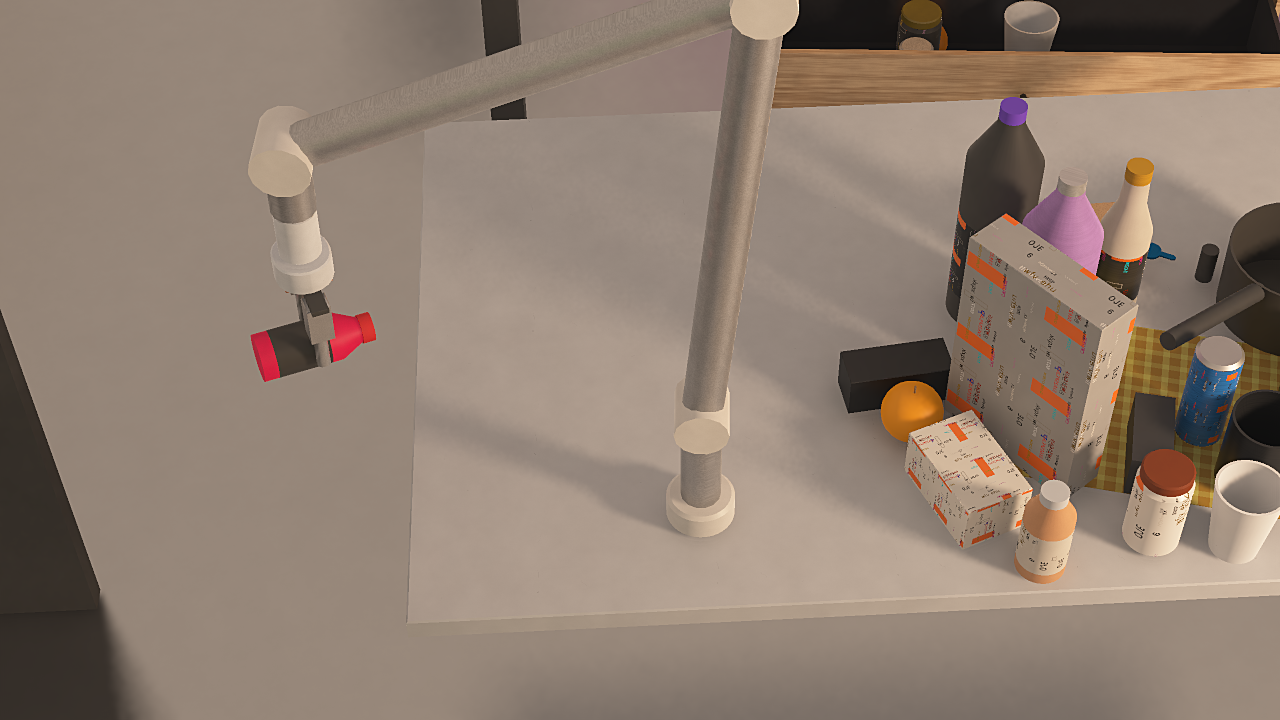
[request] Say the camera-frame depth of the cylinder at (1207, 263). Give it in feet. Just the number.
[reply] 7.9
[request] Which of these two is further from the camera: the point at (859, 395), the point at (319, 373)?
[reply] point at (319, 373)
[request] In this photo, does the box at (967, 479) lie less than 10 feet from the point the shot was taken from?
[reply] Yep.
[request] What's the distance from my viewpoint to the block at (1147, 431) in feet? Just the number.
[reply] 7.2
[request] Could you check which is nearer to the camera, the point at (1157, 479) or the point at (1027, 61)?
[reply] point at (1157, 479)
